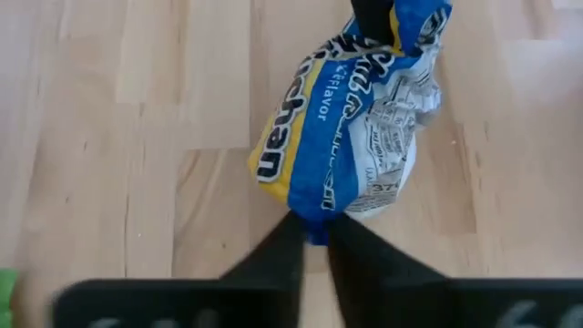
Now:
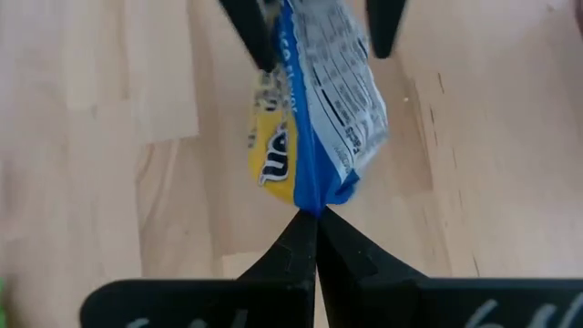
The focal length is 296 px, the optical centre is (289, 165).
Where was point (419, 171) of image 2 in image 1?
[463, 213]
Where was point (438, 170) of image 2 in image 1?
[482, 215]
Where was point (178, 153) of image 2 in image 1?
[224, 163]
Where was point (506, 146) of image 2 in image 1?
[547, 199]
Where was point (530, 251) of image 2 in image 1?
hidden
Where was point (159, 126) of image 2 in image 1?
[209, 133]
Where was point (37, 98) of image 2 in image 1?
[86, 89]
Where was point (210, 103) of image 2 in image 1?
[263, 118]
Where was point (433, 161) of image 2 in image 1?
[477, 205]
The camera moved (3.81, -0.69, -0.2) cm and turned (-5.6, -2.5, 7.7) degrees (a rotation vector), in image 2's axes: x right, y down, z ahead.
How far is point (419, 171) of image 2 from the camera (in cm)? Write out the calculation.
In image 1: (463, 213)
Lens distortion: small
Corrected for the turn = (463, 213) rotated by (5.6, 2.5, -7.7) degrees = (483, 160)
Disparity in x = 483 - 419 = 64 px
Pixels from centre = 483 - 289 = 194 px
Depth = (focal length * move right - pixels from centre * move ahead) / disparity = (296 * 3.81 - 194 * (-0.2)) / 64 = (1127.76 - (-38.8)) / 64 = 1166.56 / 64 = 18.2 cm
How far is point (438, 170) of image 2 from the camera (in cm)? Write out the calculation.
In image 1: (482, 215)
Lens distortion: small
Corrected for the turn = (482, 215) rotated by (5.6, 2.5, -7.7) degrees = (503, 159)
Disparity in x = 503 - 438 = 65 px
Pixels from centre = 503 - 289 = 214 px
Depth = (focal length * move right - pixels from centre * move ahead) / disparity = (296 * 3.81 - 214 * (-0.2)) / 65 = (1127.76 - (-42.8)) / 65 = 1170.56 / 65 = 18.0 cm
